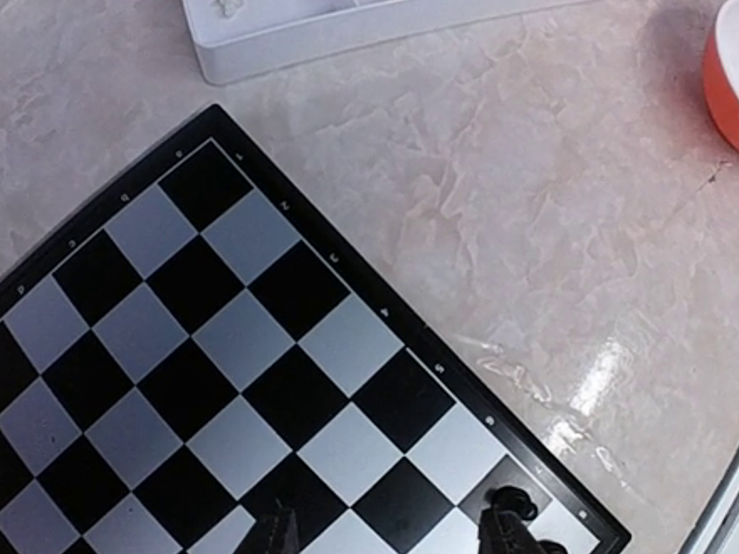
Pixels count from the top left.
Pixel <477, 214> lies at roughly 285 mm from the camera.
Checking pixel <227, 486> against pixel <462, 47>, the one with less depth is pixel <227, 486>.
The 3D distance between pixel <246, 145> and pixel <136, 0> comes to 124 mm.
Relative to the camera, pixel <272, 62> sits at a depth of 279 mm.
